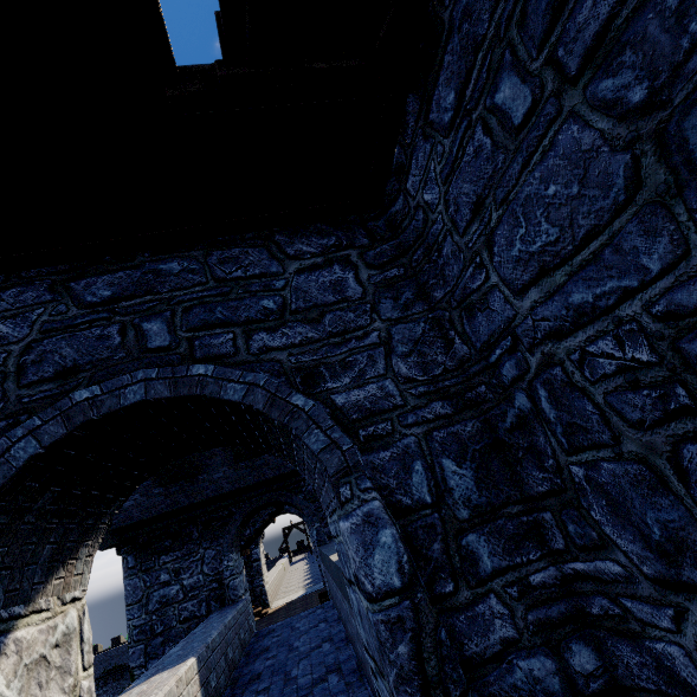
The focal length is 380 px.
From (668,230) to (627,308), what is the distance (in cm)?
44

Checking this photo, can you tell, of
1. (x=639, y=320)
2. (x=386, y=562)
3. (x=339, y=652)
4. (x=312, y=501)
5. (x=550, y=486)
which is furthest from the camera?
(x=312, y=501)

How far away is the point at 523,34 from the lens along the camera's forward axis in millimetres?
2216

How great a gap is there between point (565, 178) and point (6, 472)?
439cm

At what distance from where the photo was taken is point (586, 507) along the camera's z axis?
2717mm

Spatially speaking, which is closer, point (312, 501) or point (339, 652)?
point (339, 652)

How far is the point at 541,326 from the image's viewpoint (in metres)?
2.68

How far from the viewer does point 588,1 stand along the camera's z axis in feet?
5.98

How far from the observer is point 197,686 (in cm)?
638

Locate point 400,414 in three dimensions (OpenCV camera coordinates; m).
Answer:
(0.49, 0.61, 3.54)

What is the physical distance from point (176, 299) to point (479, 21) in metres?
3.39

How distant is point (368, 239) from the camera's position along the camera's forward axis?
442 cm

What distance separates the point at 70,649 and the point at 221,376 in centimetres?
320

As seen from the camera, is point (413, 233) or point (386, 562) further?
point (413, 233)

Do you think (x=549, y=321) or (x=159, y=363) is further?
(x=159, y=363)

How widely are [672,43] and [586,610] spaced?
3513 mm

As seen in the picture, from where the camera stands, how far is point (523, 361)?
2964 millimetres

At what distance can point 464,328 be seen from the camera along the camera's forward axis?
3621mm

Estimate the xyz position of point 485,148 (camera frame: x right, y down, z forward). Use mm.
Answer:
(1014, -1480, 2763)

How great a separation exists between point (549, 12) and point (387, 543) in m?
3.47

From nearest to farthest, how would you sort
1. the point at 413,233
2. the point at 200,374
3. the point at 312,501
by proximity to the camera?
the point at 200,374
the point at 413,233
the point at 312,501

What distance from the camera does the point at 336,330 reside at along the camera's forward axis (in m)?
3.85

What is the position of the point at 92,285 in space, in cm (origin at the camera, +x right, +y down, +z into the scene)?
(-255, -63, 378)
